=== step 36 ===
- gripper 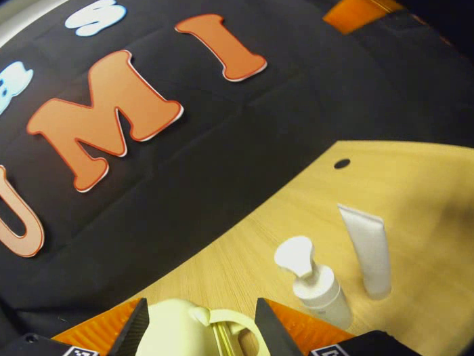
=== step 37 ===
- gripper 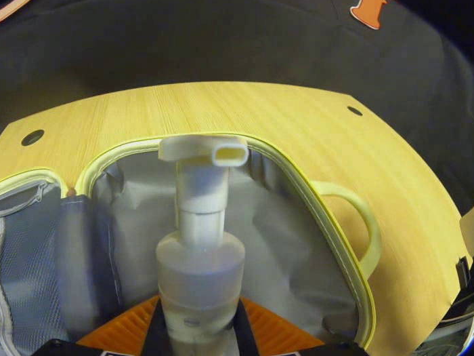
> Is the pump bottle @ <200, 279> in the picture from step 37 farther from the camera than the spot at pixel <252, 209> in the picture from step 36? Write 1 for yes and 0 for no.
0
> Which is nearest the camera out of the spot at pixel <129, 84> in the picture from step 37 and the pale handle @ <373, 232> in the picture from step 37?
The pale handle @ <373, 232> in the picture from step 37.
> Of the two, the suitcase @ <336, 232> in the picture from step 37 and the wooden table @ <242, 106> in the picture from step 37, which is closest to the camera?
The suitcase.
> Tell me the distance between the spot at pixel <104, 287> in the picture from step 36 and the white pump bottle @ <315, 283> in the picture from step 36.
77.1 centimetres.
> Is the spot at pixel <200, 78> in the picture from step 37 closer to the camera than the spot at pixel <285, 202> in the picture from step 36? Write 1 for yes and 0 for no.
1
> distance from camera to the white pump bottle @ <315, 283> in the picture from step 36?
19.6 centimetres.
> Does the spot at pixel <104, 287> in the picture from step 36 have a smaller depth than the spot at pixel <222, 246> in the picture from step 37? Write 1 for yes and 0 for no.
0
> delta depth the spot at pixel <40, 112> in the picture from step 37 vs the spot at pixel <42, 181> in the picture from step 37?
20.4 centimetres.
